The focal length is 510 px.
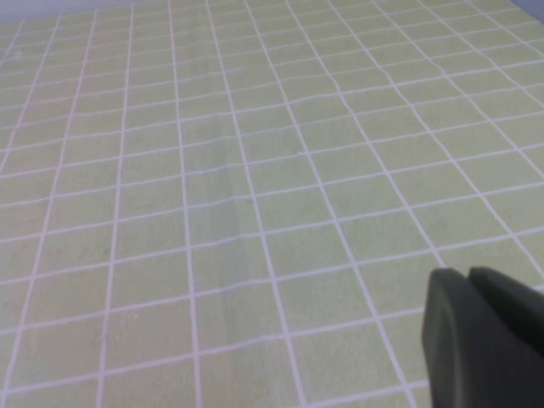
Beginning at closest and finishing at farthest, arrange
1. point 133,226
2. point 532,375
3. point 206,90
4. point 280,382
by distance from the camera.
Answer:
point 532,375, point 280,382, point 133,226, point 206,90

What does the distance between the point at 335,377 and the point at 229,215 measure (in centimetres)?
14.8

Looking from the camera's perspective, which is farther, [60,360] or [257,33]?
[257,33]

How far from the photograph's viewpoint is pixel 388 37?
57.2cm

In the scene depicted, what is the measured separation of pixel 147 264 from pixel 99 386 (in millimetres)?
88

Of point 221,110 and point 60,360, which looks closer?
point 60,360

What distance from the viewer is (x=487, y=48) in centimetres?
52.3

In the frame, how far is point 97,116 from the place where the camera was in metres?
0.503

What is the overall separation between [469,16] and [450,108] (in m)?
0.209

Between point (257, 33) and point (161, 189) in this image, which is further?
point (257, 33)

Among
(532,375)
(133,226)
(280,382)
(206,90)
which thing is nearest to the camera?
(532,375)

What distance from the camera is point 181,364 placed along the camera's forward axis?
278 mm

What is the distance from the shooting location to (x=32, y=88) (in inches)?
22.45

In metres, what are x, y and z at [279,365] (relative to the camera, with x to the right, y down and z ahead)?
(0.005, 0.079, 0.271)

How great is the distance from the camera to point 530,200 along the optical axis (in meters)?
0.347

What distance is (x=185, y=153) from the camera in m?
0.437

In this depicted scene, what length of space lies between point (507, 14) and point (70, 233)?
1.700 ft

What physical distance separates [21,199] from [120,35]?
0.338 m

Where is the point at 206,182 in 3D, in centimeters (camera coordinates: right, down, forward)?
(-4.9, -2.6, 40.2)

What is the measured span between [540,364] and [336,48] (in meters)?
0.530

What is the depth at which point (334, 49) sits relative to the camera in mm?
563

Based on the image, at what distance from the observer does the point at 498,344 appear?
82 mm

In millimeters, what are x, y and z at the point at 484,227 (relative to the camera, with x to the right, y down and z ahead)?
(137, 8, 332)
